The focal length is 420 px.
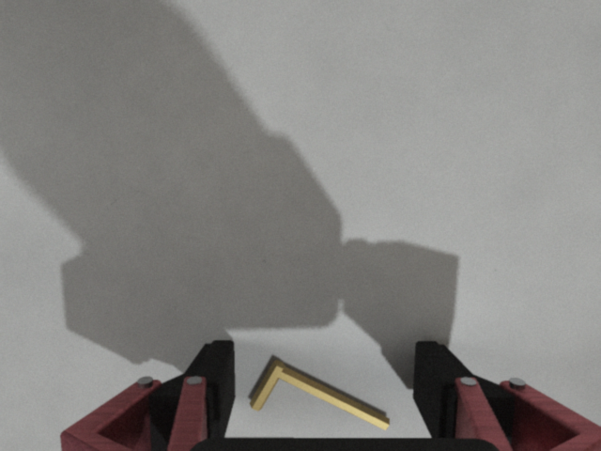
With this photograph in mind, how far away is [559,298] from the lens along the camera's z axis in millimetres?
164

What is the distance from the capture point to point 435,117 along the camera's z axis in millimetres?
150

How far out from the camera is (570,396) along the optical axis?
0.565ft

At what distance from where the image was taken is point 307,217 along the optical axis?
0.155m

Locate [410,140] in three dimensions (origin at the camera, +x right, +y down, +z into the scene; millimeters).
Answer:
(40, -31, 152)

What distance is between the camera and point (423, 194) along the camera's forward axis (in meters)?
0.155

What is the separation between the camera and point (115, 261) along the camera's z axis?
156mm

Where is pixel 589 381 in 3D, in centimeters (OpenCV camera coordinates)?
(11.8, 6.4, 17.1)

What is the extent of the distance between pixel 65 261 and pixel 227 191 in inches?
2.59

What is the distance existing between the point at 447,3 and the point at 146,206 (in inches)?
4.99

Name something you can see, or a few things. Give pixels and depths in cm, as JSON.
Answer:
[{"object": "hex key", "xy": [315, 391], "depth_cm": 16.3}]

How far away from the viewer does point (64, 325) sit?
0.160 metres

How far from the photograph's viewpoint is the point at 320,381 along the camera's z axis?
16.7cm
